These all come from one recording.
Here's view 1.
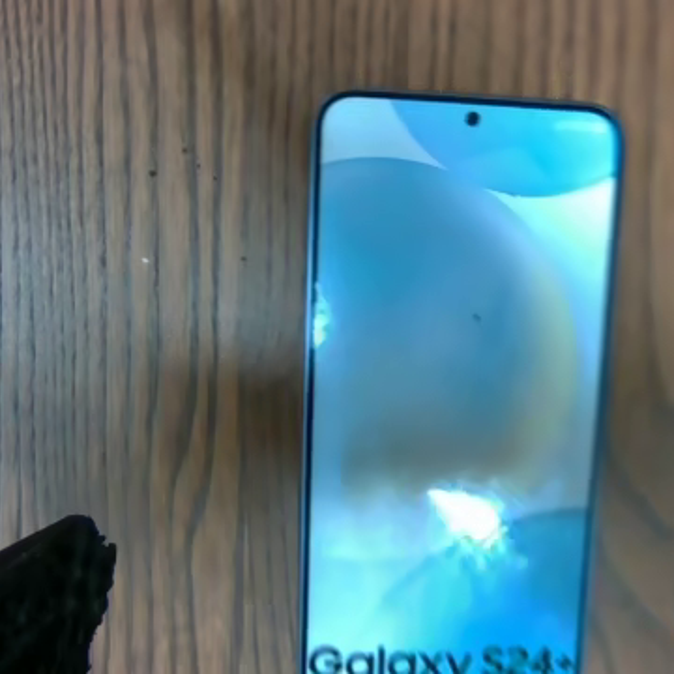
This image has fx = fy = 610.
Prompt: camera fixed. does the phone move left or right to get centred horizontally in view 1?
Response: left

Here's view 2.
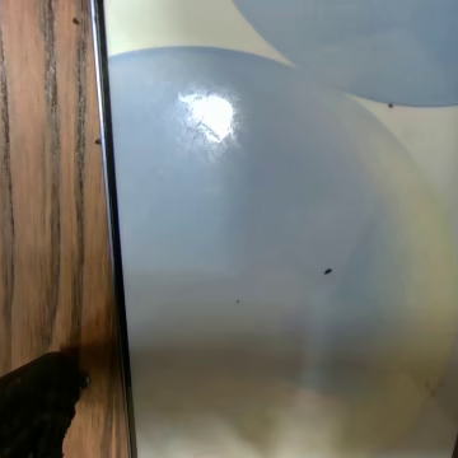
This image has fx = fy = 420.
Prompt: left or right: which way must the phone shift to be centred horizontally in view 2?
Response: left

